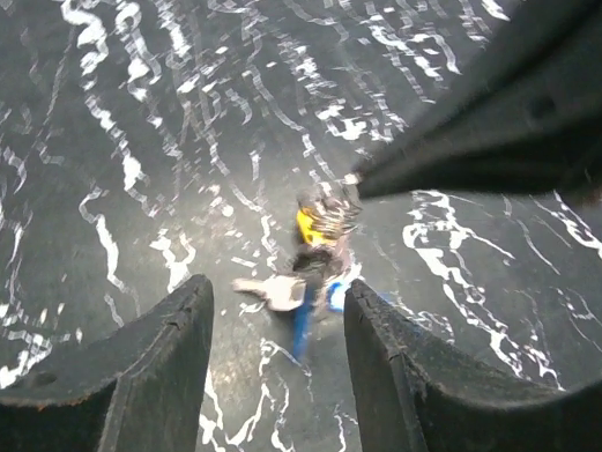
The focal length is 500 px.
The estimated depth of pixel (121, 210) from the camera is 377 millimeters.
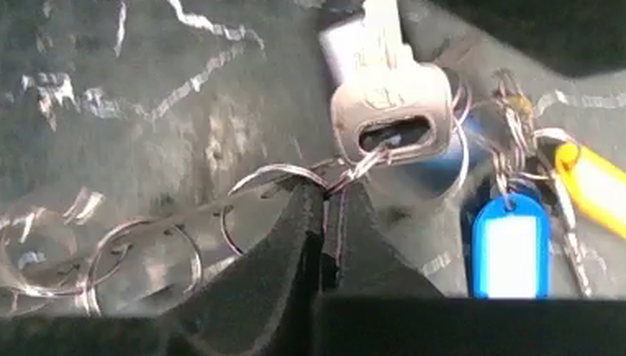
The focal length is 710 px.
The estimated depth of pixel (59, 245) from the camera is 232 millimeters.
